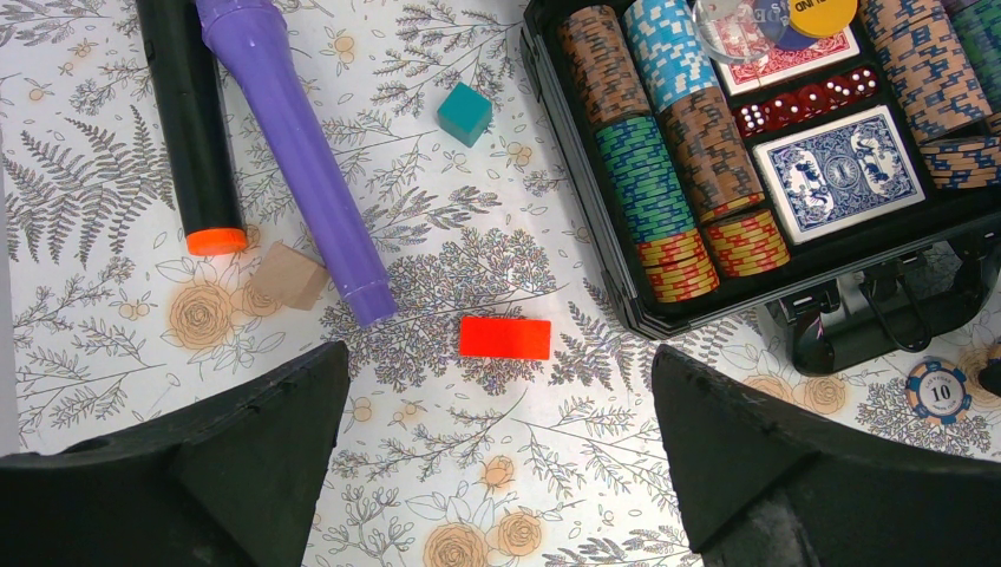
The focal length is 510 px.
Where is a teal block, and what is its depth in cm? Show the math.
Pixel: (464, 111)
Edge pixels: (445, 100), (485, 128)
Size in the image = sqrt((485 - 445)^2 + (128 - 100)^2) = 49 px
True size ≈ 3.0 cm
Distance = focal length * true size / size in the image = 510 * 3.0 / 49 = 31.2 cm
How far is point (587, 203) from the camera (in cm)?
30.5
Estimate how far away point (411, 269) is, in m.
0.327
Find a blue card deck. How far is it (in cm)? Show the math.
Pixel: (836, 168)
Edge pixels: (821, 125), (856, 223)
Size in the image = sqrt((856 - 821)^2 + (223 - 125)^2) = 104 px
True size ≈ 6.5 cm
Distance = focal length * true size / size in the image = 510 * 6.5 / 104 = 31.9 cm
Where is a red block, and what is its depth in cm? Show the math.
Pixel: (491, 337)
Edge pixels: (459, 336), (549, 340)
Size in the image = sqrt((549 - 459)^2 + (340 - 336)^2) = 90 px
True size ≈ 5.4 cm
Distance = focal length * true size / size in the image = 510 * 5.4 / 90 = 30.6 cm
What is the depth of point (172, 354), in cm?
31.8
